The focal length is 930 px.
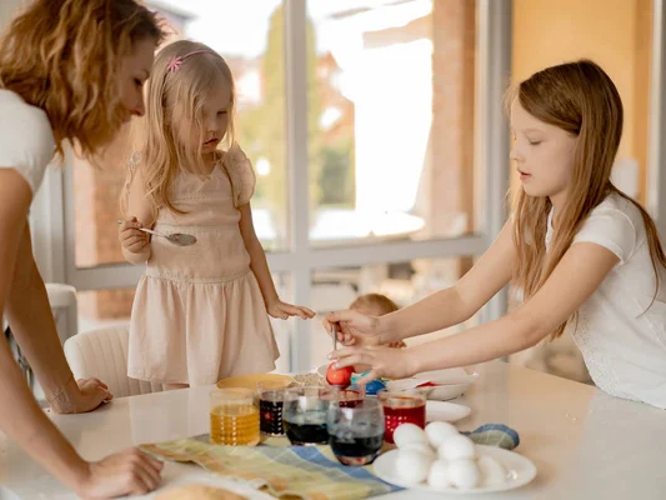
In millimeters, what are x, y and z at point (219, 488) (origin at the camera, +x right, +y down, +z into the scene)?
(-155, 326, 1276)

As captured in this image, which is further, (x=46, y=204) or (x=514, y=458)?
(x=46, y=204)

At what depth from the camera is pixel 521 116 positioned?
190 centimetres

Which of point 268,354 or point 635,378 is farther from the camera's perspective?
point 268,354

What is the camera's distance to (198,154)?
2.39 m

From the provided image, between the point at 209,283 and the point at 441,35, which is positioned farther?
the point at 441,35

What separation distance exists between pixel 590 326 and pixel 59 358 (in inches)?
40.7

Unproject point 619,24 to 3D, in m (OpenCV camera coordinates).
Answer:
(1.36, -1.07, 4.42)

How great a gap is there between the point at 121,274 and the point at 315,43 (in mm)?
1198

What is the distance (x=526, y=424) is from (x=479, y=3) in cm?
289

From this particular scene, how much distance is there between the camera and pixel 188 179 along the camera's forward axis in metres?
2.42

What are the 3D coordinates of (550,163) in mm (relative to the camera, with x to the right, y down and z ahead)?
(439, -175, 1880)

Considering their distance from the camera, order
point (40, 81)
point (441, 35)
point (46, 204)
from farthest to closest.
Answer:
point (441, 35)
point (46, 204)
point (40, 81)

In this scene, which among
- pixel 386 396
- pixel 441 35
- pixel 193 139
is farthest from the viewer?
pixel 441 35

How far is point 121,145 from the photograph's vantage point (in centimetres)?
343

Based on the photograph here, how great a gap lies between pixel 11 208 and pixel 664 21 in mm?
3950

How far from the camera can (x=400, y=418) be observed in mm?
1530

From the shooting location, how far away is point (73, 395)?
1711 mm

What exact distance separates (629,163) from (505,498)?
3.55 metres

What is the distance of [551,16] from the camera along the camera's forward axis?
14.1 ft

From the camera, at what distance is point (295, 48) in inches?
144

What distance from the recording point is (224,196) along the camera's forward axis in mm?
2483

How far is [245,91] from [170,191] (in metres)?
1.31
